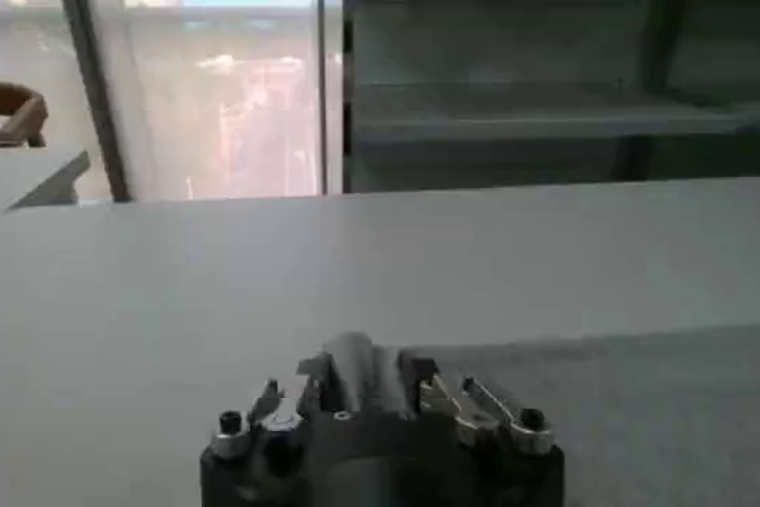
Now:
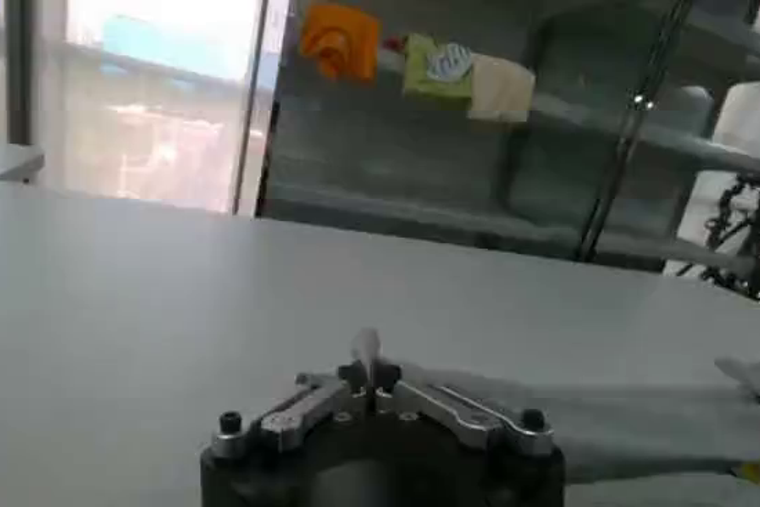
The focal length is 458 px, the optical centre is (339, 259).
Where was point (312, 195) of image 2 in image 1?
[409, 129]
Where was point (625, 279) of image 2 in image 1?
out of view
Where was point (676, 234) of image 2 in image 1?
out of view
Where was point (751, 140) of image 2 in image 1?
out of view
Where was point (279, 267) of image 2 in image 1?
[371, 289]
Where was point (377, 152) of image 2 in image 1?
[483, 56]
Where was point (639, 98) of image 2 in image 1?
out of view
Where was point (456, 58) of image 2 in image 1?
out of view
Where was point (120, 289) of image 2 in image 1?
[122, 397]
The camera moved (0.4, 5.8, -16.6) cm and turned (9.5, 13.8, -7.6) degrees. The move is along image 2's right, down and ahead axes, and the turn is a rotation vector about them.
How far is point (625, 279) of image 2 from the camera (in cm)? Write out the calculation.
In image 1: out of view, so can't triangulate
Depth by eye ≈ 73.8 cm
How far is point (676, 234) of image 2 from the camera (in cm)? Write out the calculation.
In image 1: out of view, so can't triangulate
Depth by eye ≈ 205.9 cm
